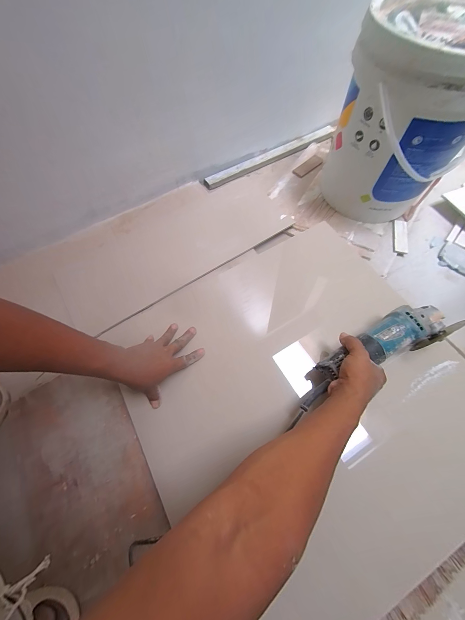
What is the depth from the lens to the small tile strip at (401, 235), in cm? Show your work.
Edge pixels: (400, 219), (400, 255)
True size across the line of sight ≈ 9.3 cm
Apparent size = 255 - 219 = 36 px
Focal length ≈ 250 px
Depth = focal length · true size / apparent size = 250 · 9.3 / 36 = 64.6 cm
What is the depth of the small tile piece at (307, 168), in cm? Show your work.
Edge pixels: (295, 175), (321, 157)
True size across the line of sight ≈ 9.8 cm
Apparent size = √((321 - 295)² + (175 - 157)²) = 32 px
Depth = focal length · true size / apparent size = 250 · 9.8 / 32 = 76.6 cm
